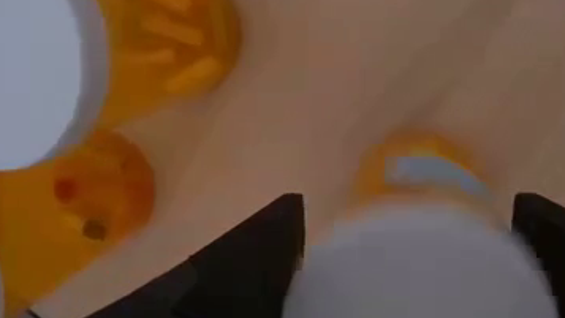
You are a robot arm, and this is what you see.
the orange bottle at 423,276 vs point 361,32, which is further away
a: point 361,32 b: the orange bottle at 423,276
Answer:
a
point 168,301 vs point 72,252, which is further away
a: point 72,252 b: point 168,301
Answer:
a
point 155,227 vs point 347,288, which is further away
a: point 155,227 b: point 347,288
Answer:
a
